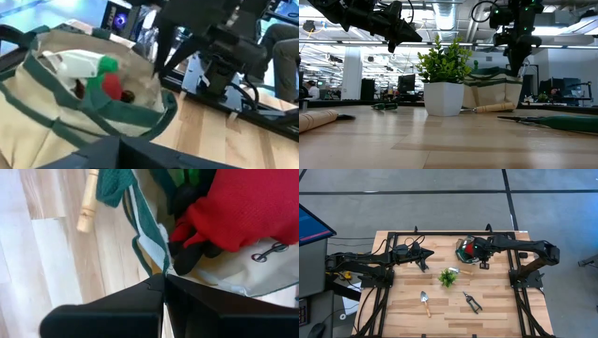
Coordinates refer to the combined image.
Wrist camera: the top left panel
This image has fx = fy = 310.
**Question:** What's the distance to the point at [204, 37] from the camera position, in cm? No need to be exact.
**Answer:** 37

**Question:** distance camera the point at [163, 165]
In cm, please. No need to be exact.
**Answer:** 7

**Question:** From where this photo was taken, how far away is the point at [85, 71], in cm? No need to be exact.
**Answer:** 33

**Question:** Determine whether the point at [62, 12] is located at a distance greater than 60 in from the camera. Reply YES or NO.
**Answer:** YES

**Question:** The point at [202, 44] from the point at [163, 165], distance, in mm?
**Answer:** 317

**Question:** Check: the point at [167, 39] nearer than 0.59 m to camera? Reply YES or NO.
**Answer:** YES

